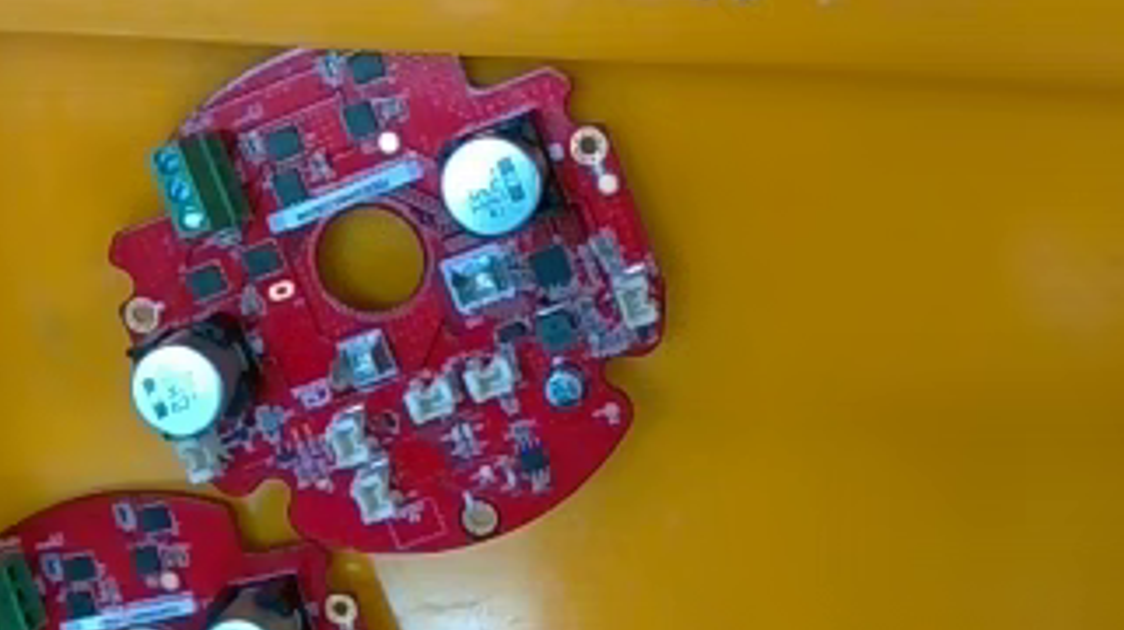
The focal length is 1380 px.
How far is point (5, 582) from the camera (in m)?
0.264
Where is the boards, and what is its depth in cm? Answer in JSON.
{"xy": [383, 292], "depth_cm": 24.2}
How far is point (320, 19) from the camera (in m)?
0.163
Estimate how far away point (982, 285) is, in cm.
24.5
